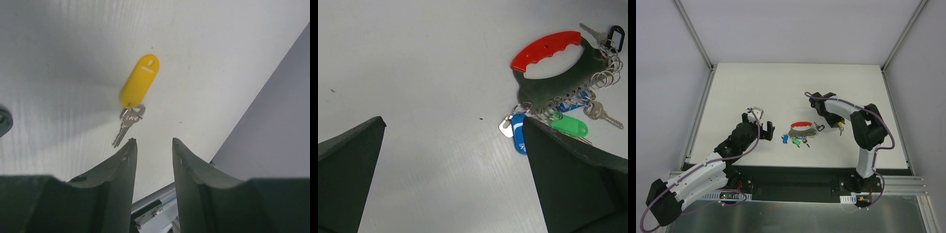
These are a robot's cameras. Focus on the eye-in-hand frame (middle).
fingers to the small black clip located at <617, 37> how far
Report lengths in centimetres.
About 31.7 cm.
